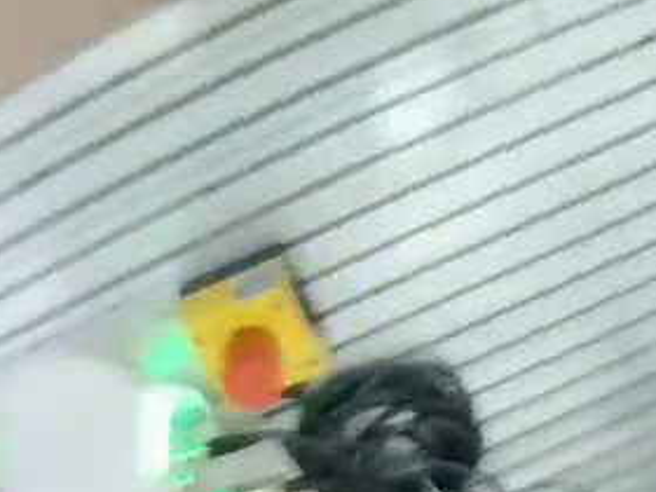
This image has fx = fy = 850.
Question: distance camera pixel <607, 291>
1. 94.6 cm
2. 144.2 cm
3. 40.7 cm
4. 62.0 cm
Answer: 4. 62.0 cm

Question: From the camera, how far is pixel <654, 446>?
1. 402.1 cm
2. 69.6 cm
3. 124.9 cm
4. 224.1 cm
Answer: 2. 69.6 cm

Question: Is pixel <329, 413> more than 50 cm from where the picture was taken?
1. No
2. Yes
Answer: 2. Yes

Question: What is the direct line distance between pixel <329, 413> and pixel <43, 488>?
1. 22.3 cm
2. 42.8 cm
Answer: 1. 22.3 cm

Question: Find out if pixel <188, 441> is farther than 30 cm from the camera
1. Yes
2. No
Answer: 1. Yes

